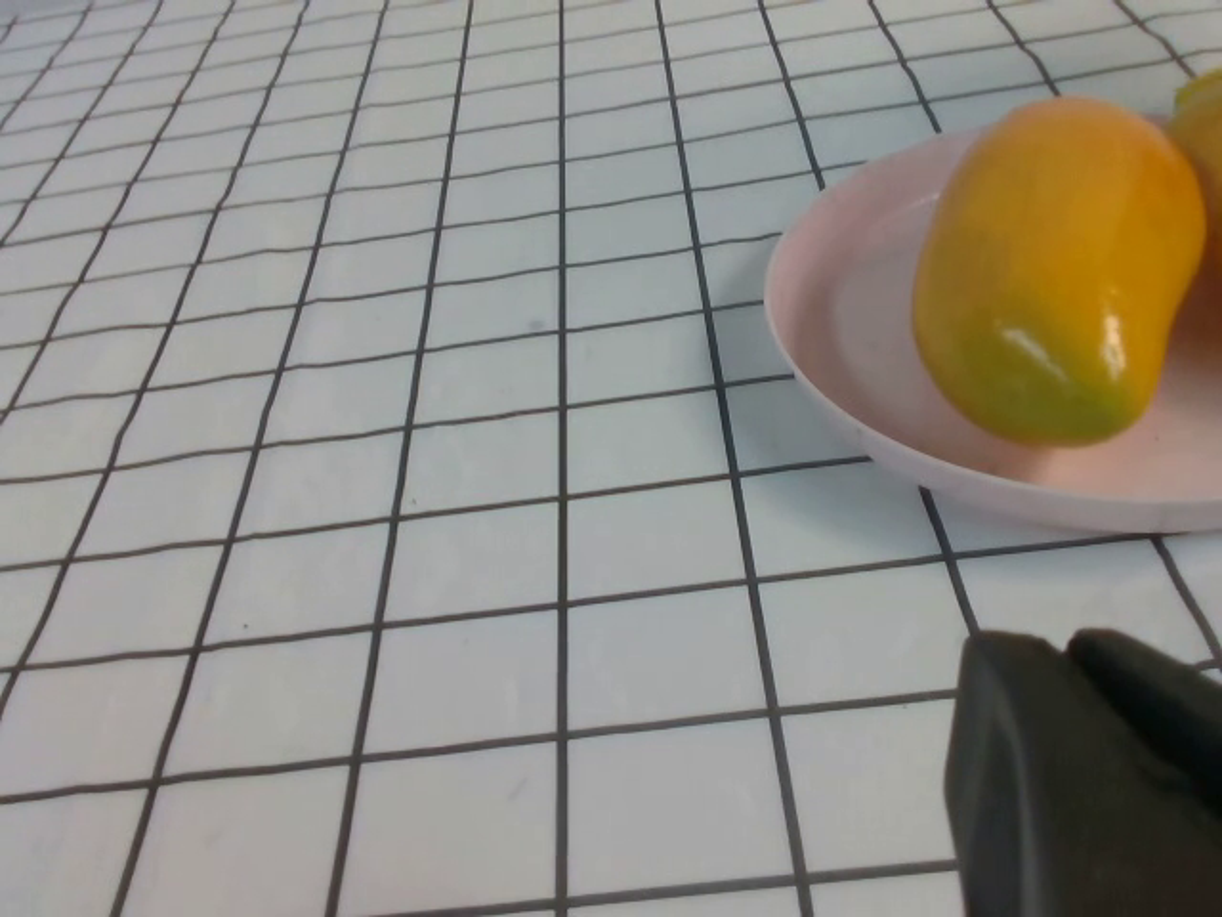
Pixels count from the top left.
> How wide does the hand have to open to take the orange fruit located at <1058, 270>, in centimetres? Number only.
6.1
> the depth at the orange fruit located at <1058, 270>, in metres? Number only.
0.262
